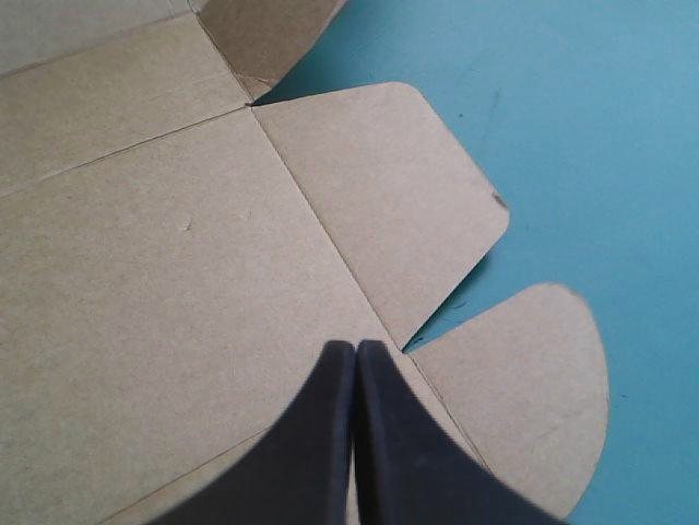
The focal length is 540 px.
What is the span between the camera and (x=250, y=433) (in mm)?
246

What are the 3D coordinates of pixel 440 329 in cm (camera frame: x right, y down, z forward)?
(4.8, 4.8, 28.2)

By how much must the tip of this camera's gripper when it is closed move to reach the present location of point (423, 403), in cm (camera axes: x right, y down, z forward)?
(3.5, 4.8, 13.9)

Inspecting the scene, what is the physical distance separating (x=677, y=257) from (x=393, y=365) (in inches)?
10.85

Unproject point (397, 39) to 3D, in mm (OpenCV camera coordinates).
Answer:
(39, -157, 433)

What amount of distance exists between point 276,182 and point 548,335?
17.5cm

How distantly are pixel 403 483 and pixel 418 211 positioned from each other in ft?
0.860

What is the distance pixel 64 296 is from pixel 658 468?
29.5cm

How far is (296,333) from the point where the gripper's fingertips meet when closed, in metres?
0.155

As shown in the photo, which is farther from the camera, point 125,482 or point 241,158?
point 241,158

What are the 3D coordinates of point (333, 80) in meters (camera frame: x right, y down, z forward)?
(-0.011, -0.116, 0.402)

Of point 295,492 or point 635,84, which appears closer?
point 295,492

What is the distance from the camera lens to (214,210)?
12.22 inches

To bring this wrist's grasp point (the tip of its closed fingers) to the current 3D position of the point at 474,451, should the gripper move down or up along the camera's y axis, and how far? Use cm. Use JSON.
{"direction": "down", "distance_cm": 6.6}

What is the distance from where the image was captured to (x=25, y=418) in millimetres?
245

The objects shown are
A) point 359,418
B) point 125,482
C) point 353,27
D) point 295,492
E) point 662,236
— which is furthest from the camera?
point 353,27

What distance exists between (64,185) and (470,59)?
0.298 m

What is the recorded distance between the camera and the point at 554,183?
1.131 feet

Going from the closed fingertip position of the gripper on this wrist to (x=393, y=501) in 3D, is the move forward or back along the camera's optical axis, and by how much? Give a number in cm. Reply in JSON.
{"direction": "back", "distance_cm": 5.9}

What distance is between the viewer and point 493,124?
14.80 inches

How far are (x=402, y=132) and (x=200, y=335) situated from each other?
18.7 cm

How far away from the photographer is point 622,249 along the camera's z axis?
315mm

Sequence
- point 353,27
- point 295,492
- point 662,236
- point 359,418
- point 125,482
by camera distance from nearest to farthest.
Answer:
1. point 295,492
2. point 359,418
3. point 125,482
4. point 662,236
5. point 353,27

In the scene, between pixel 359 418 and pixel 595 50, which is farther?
pixel 595 50

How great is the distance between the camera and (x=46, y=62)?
0.373m

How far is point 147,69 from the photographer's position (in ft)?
1.219

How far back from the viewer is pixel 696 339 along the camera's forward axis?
11.15 inches
